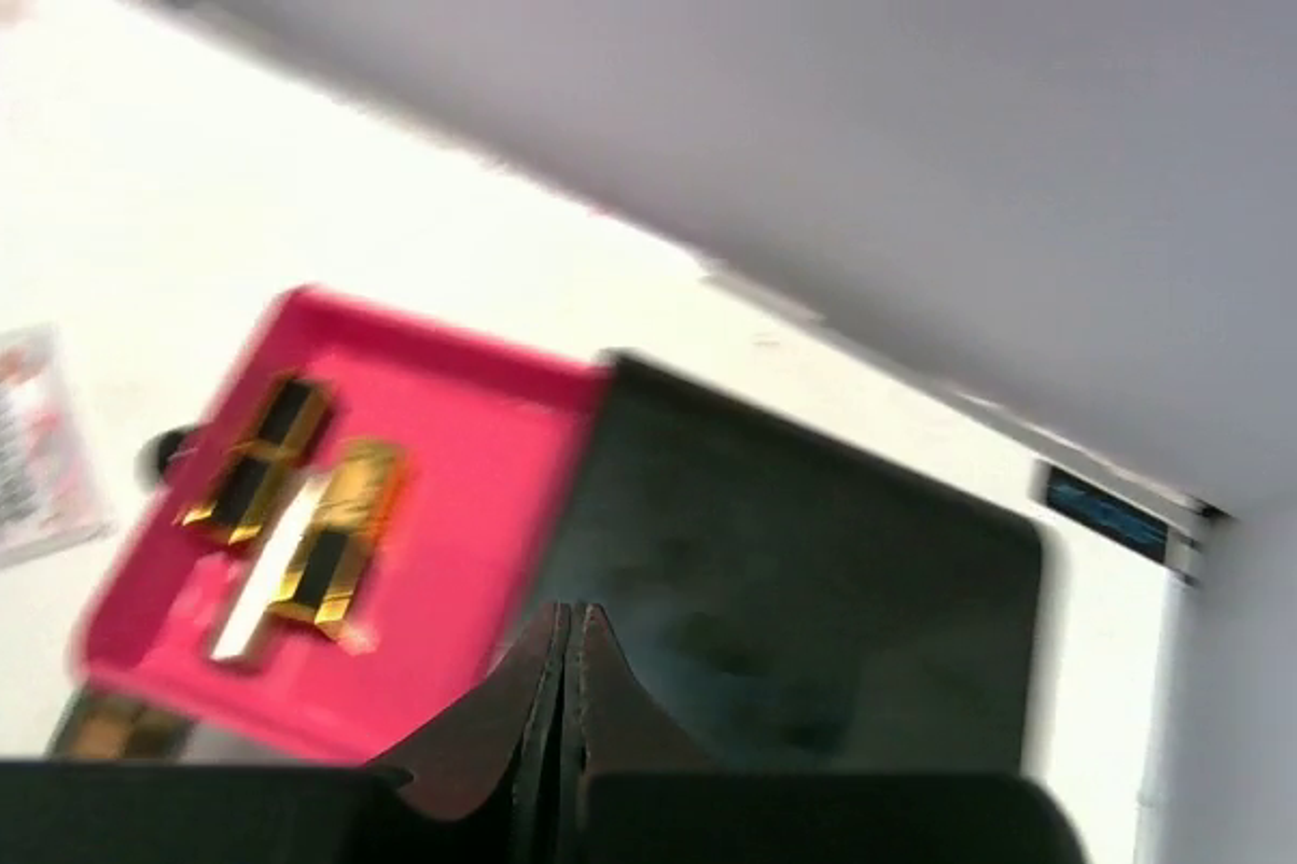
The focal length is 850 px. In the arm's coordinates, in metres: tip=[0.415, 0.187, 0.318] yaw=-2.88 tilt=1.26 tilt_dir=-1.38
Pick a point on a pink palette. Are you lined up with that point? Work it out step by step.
Pink palette: pixel (490, 419)
Where the gripper would land if it went straight down: (467, 769)
Offset right in the picture ≈ -0.007 m, after correcting for the viewing angle (in raw pixels, the point is right of the landing spot)
Offset up in the picture ≈ 0.130 m
Picture right, in the arm's axes = (cos(yaw), sin(yaw)) = (cos(-2.88), sin(-2.88)) = (-0.966, -0.259)
Picture up, in the arm's axes = (-sin(yaw), cos(yaw)) = (0.259, -0.966)
Move = offset right × picture right + offset up × picture up = -0.007 × (-0.966, -0.259) + 0.130 × (0.259, -0.966) = (0.040, -0.124) m
Goal = tip + move = (0.415, 0.187) + (0.040, -0.124) = (0.455, 0.063) m
Distance to move = √(0.040² + (-0.124)²) = 0.130 m
Lined up (within 0.02 m)? 0.130 ≥ 0.02, so no
